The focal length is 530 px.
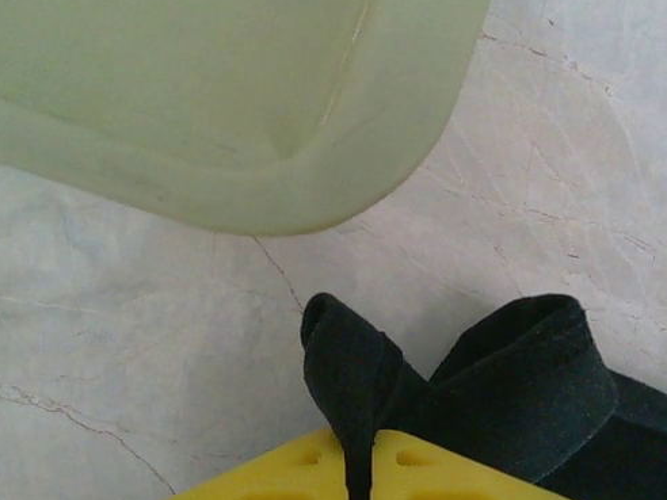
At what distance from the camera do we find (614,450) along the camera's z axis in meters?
0.130

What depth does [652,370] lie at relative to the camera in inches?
5.53

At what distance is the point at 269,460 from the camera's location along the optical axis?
7.7cm

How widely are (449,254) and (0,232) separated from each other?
0.359ft

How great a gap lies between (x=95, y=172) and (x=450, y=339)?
0.319 ft

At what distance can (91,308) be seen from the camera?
13.0 centimetres

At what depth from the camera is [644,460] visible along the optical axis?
0.430ft

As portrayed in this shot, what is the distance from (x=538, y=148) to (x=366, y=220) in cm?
5.0

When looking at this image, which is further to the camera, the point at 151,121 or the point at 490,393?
the point at 151,121

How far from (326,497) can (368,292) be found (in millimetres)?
72

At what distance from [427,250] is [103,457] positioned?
95 mm

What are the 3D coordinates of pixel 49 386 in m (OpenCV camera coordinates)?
(-0.068, 0.033, 0.129)

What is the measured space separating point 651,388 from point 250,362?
0.108m

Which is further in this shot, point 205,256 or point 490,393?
point 205,256

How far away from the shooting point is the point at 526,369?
11.0 cm

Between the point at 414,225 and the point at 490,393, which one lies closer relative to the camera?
the point at 490,393

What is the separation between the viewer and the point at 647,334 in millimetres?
141

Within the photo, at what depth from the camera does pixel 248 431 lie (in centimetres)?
13.2

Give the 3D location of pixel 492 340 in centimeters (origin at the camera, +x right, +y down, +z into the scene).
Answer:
(3.9, 2.2, 12.8)

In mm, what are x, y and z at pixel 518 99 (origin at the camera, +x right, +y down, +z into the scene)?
(49, -40, 139)

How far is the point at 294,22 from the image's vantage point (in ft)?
0.437
